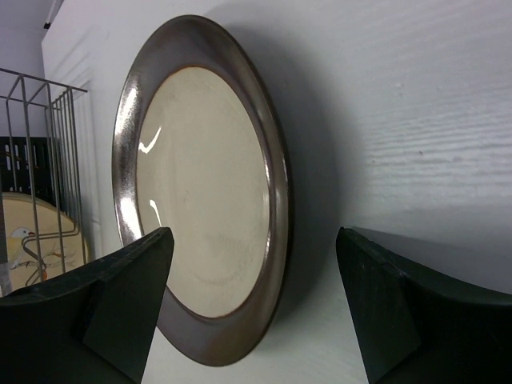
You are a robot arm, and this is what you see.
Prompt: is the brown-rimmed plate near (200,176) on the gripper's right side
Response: No

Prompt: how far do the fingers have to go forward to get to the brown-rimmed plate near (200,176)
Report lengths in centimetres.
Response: 6

